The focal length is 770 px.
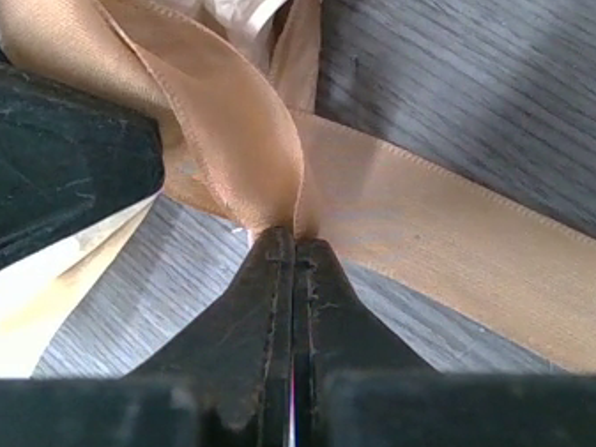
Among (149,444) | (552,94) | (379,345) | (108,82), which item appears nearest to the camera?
(149,444)

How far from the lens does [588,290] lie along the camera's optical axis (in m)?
0.142

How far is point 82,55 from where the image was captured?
0.369 ft

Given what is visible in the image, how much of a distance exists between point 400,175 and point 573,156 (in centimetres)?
3.3

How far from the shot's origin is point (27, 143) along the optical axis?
0.106 metres

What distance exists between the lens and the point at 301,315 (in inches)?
4.09

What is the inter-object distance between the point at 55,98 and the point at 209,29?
3.2 centimetres

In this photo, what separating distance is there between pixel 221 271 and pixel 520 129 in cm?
8.1

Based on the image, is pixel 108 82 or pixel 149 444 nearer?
pixel 149 444

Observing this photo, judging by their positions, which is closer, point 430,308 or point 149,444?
point 149,444

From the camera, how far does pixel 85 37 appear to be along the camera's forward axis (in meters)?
0.111

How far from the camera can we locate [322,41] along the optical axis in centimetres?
15.9

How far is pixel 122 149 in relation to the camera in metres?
0.115

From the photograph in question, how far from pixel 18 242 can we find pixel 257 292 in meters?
0.036

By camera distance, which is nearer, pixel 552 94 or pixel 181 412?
pixel 181 412

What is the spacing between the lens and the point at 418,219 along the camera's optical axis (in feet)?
0.502

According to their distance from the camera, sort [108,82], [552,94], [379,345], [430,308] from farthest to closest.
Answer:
[430,308]
[552,94]
[108,82]
[379,345]

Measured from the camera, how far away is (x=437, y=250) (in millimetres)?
153

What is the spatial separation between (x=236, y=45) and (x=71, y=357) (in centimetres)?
12.6

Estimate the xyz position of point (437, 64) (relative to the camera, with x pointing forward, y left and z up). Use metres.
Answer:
(0.147, -0.027, 0.031)

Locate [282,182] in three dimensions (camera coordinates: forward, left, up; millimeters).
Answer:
(145, 3, 8)

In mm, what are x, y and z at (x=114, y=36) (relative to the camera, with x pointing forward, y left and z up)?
(114, 28, 28)

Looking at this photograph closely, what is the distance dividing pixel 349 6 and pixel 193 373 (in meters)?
0.095
